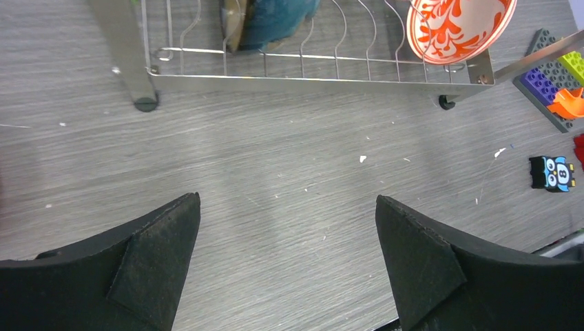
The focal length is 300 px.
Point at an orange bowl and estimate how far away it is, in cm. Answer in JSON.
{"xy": [467, 22], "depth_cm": 34.3}
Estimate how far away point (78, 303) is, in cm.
6.5
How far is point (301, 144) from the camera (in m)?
0.335
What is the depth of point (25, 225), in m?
0.247
